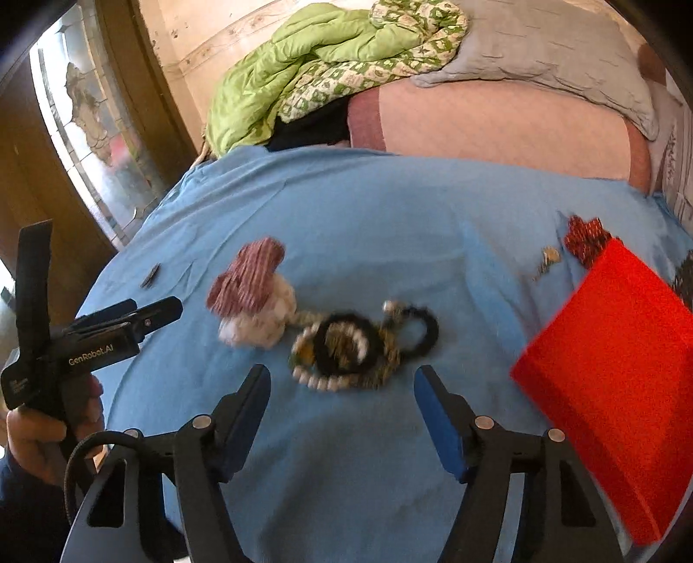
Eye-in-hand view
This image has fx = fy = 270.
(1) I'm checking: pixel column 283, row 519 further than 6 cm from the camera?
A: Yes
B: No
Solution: A: Yes
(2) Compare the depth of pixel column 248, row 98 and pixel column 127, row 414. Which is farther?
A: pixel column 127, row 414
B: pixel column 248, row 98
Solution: B: pixel column 248, row 98
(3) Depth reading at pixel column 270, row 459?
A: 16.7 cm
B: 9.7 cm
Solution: A: 16.7 cm
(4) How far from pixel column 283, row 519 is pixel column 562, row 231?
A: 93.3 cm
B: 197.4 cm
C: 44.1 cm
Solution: C: 44.1 cm
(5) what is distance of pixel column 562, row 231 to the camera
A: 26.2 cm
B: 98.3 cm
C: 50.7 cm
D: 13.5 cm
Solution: A: 26.2 cm
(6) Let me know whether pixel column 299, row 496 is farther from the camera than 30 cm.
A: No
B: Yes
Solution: A: No
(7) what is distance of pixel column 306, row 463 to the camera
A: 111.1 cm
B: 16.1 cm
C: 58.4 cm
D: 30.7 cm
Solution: B: 16.1 cm
